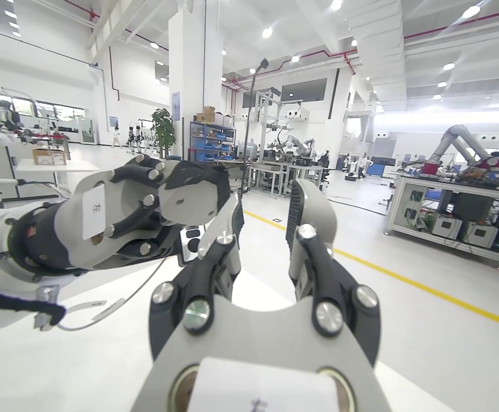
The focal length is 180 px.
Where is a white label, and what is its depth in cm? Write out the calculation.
Pixel: (226, 385)
Edge pixels: (194, 384), (335, 384)
Apparent size = 335 − 194 = 141 px
Physical size ≈ 3.5 cm
Depth = focal length × physical size ÷ apparent size = 180 × 3.5 ÷ 141 = 4.5 cm
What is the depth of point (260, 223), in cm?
258.6
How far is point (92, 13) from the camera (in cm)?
484.9
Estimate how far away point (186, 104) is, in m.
4.222
